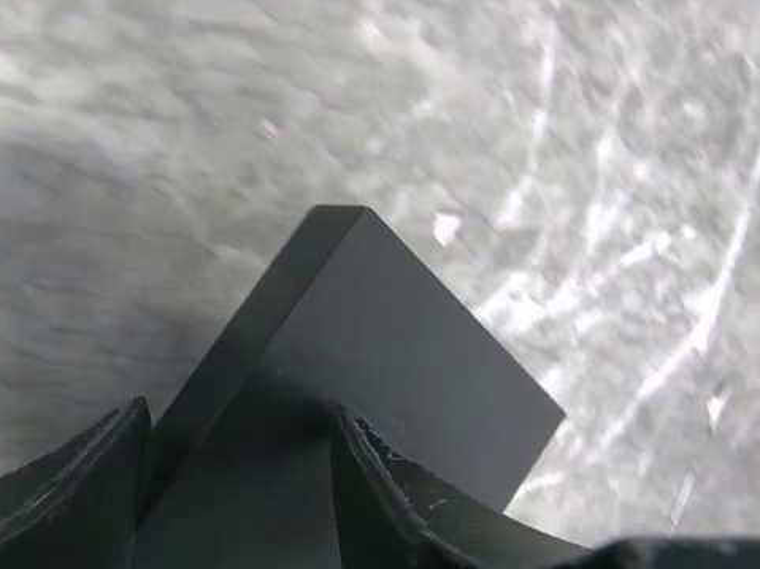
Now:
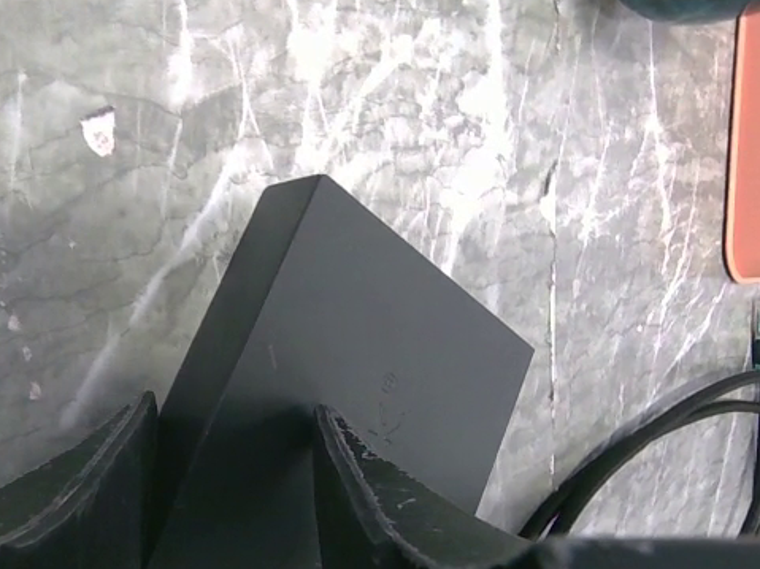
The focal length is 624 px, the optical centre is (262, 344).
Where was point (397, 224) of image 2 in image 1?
[601, 373]
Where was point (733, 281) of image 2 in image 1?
out of view
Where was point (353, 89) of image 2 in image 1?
[614, 259]
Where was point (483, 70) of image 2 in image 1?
[710, 279]
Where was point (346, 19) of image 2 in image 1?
[632, 206]
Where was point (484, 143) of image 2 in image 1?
[688, 336]
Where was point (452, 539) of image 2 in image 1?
on the gripper
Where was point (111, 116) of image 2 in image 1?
[457, 218]
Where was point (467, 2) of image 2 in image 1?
[720, 223]
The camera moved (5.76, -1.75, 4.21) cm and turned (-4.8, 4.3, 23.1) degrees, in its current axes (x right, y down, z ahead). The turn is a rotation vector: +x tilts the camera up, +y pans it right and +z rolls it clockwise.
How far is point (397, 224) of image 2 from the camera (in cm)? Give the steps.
In image 1: (601, 373)
Lens distortion: small
Without the rotation = (601, 373) rotated by (4.8, -4.3, -23.1) degrees = (521, 200)
Shift in x = 521 - 397 = 124 px
Pixels from centre = 521 - 262 = 259 px
Depth = (focal length * move right - pixels from centre * move ahead) / shift = (624 * 5.76 - 259 * 4.21) / 124 = (3594.24 - 1090.39) / 124 = 2503.85 / 124 = 20.2 cm
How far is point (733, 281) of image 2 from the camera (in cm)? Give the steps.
In image 1: out of view, so can't triangulate
Depth ~ 33.5 cm
